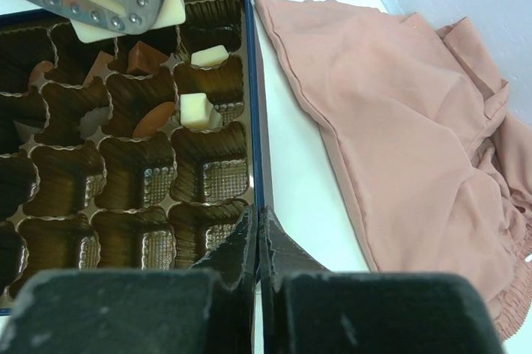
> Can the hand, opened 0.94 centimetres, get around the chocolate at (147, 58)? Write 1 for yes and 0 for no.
0
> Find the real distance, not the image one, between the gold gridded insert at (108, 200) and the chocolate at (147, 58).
Roughly 9.3 centimetres.
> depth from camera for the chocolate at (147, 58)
Roughly 20.5 centimetres.
